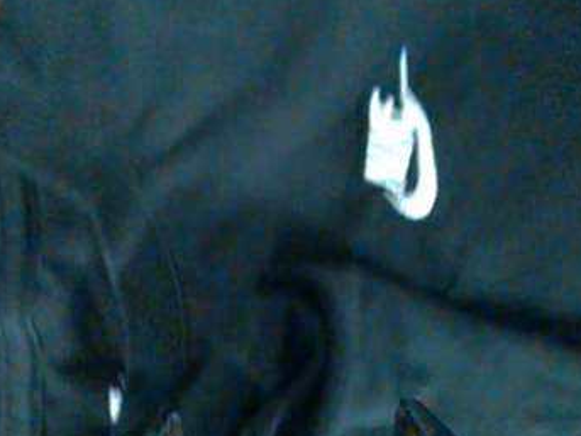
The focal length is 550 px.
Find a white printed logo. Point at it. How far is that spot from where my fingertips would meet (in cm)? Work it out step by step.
Where the fingertips would meet: pixel (287, 430), depth ≈ 9.5 cm
White printed logo: pixel (398, 138), depth ≈ 17.9 cm
Forward = object depth - fingertip depth = 17.9 - 9.5 = 8.4 cm
Right of the fingertips ≈ 3.5 cm
Down from the fingertips ≈ -6.5 cm
Distance = √(forward² + right² + down²) = √(8.4² + 3.5² + (-6.5)²) = 11.2 cm
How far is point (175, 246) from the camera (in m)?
0.169
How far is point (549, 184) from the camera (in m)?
0.186
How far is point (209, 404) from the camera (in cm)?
16.3
